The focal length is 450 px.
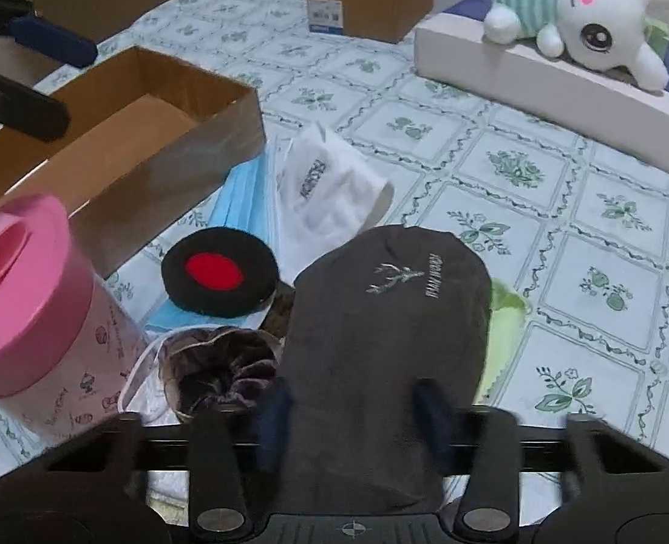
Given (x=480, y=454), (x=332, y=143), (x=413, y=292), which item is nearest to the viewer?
(x=480, y=454)

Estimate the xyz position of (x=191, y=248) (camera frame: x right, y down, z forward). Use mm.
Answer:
(-93, -16, 287)

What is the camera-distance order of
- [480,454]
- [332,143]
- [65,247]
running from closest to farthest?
[480,454], [65,247], [332,143]

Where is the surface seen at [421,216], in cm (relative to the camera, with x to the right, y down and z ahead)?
(6.2, -4.0, 32.4)

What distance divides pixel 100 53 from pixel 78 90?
0.23 metres

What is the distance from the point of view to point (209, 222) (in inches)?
12.62

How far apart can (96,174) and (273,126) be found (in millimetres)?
176

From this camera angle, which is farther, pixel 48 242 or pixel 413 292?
pixel 413 292

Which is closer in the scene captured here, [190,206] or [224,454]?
[224,454]

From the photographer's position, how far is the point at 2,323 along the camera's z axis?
0.430 ft

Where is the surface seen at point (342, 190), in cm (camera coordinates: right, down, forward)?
(0.5, -4.8, 26.7)

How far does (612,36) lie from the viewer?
0.30m

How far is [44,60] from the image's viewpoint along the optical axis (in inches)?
47.44

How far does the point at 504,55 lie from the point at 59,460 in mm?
442

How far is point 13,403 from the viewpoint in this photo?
149 millimetres

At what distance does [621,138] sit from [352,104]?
0.26 m

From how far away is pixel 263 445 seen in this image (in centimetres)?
8.1

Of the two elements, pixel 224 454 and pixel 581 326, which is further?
pixel 581 326

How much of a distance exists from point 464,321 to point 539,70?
304mm

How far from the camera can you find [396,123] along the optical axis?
396mm

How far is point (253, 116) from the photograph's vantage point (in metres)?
0.34

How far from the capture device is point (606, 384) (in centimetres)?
23.1

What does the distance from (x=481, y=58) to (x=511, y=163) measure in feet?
0.41
